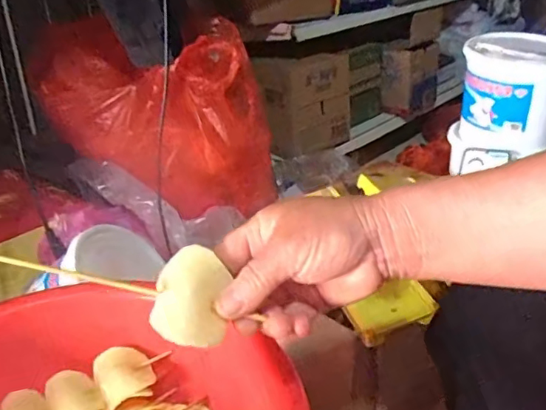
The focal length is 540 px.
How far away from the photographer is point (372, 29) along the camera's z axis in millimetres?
1516

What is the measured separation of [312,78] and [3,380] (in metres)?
1.051

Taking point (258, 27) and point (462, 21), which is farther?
point (462, 21)

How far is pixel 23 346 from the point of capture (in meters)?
0.522

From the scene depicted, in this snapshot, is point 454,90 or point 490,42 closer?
point 490,42

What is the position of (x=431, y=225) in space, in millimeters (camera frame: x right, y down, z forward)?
(99, 13, 336)

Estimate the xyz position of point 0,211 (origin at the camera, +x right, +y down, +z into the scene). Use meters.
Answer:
(-0.456, 0.011, 0.938)

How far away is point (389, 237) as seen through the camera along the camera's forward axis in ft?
1.108

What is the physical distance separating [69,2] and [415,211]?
2.821ft

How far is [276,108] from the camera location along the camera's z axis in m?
1.354

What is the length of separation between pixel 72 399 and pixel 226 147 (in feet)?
1.952

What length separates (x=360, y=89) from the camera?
60.77 inches

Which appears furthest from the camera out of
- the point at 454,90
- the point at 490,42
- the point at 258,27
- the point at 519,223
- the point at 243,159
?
the point at 454,90

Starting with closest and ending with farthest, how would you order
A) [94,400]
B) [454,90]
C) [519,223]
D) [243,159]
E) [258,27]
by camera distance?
1. [519,223]
2. [94,400]
3. [243,159]
4. [258,27]
5. [454,90]

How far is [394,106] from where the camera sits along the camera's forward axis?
167.7cm

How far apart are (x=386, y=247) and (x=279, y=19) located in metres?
1.069

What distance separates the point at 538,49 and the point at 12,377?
2.902 ft

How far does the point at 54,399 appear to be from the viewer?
49.3 centimetres

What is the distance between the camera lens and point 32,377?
519mm

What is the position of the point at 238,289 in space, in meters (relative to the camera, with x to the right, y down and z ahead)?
(-0.021, 0.052, 0.335)

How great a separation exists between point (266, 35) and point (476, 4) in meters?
1.154

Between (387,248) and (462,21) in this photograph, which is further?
(462,21)

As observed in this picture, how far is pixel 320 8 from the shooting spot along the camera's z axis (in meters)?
1.362
